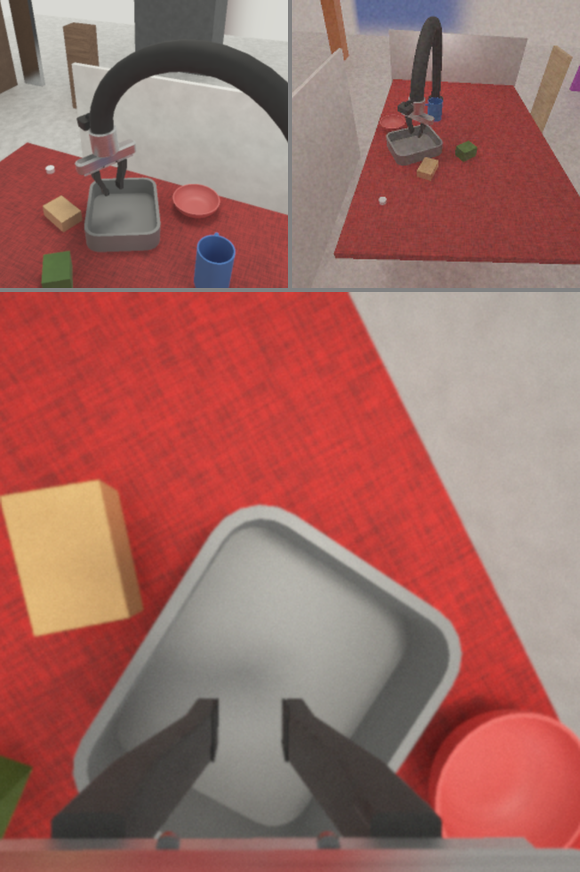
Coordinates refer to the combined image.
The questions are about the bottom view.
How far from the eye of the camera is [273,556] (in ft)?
0.773

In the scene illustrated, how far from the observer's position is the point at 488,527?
0.701m

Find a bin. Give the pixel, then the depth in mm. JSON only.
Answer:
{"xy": [266, 655], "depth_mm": 240}

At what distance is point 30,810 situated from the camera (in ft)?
0.716

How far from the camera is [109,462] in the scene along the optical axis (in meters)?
0.212

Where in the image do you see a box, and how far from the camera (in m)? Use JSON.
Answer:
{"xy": [73, 555], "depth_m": 0.182}

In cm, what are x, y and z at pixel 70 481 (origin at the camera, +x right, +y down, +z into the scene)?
(-15.4, -7.0, 20.8)

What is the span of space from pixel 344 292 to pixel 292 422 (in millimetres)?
99

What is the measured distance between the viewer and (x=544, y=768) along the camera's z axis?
0.913 ft

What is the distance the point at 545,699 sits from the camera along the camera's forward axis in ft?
0.947

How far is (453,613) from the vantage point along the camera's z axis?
26.8cm

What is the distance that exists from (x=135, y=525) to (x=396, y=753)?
231mm

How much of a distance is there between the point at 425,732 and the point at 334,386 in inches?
10.87

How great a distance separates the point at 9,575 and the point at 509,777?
416 millimetres

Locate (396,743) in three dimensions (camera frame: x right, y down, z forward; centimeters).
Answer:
(6.7, 10.3, 21.4)

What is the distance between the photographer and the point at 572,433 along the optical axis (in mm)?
477

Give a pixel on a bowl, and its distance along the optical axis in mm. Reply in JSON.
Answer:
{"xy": [512, 780], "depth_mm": 284}
